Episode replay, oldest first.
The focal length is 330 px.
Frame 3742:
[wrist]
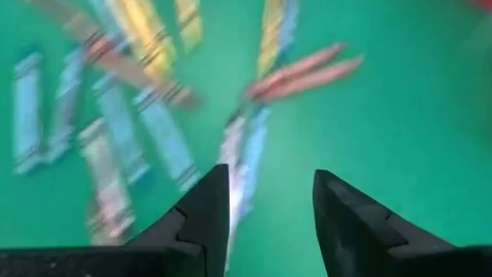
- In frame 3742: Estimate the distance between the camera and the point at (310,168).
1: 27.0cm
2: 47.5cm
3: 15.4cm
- 1
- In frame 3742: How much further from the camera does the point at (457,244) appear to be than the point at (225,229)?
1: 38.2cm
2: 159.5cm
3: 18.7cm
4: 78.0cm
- 3
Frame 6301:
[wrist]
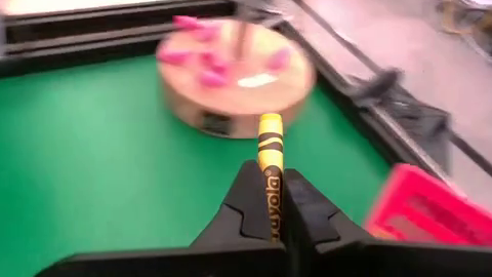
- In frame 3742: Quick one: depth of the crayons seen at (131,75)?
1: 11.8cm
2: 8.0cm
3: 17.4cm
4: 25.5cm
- 4
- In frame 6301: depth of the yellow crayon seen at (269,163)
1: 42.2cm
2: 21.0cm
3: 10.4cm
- 3
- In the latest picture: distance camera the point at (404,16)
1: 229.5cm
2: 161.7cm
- 1
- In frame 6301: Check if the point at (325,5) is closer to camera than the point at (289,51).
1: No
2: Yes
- 1
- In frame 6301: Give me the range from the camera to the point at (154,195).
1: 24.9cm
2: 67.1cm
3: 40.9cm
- 1
